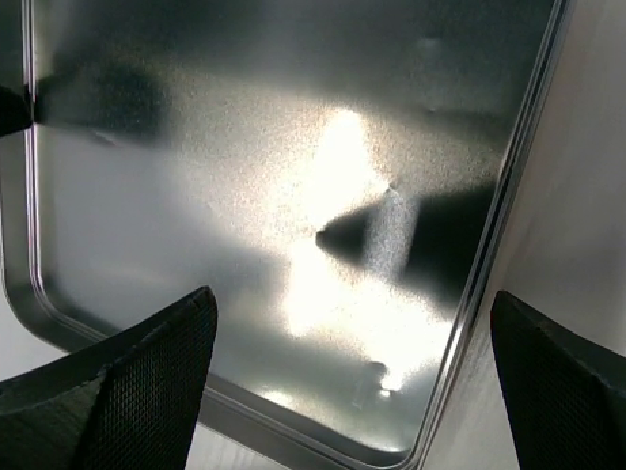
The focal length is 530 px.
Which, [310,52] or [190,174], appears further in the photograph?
[190,174]

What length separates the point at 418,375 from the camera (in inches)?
6.56

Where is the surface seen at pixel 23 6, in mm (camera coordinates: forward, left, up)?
(199, 103, 82)

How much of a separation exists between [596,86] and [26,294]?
23.2 cm

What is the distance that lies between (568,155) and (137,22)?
0.141 meters

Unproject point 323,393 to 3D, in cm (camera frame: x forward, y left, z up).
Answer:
(18.6, -0.4, -5.5)

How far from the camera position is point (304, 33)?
0.505ft

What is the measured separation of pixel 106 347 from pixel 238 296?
0.298 feet

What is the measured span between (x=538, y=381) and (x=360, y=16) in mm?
104

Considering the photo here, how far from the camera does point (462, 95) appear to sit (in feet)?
0.452

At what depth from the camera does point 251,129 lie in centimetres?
17.0

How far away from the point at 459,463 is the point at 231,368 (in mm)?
89

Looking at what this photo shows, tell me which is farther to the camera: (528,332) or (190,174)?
(190,174)

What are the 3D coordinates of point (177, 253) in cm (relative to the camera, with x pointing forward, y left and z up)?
(20.0, 4.9, -0.7)

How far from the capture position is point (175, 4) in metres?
0.171

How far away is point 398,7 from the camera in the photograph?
0.457 ft

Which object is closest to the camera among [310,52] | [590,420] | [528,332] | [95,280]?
[590,420]

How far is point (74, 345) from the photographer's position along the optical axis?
23.4 centimetres

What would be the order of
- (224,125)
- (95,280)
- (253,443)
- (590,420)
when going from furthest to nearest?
1. (95,280)
2. (253,443)
3. (224,125)
4. (590,420)

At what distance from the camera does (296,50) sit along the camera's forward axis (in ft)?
0.513

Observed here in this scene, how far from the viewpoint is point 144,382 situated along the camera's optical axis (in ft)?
0.334

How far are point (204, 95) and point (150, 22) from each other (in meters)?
0.030

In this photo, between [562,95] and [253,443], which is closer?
[562,95]
